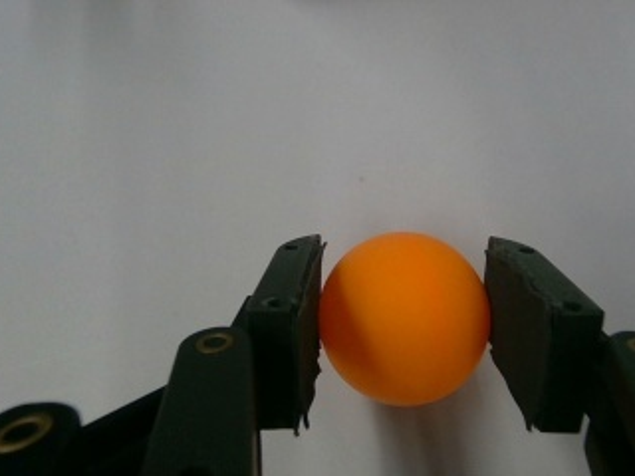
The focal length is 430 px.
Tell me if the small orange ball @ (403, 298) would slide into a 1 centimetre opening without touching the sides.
no
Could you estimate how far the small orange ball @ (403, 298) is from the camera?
about 7.2 centimetres
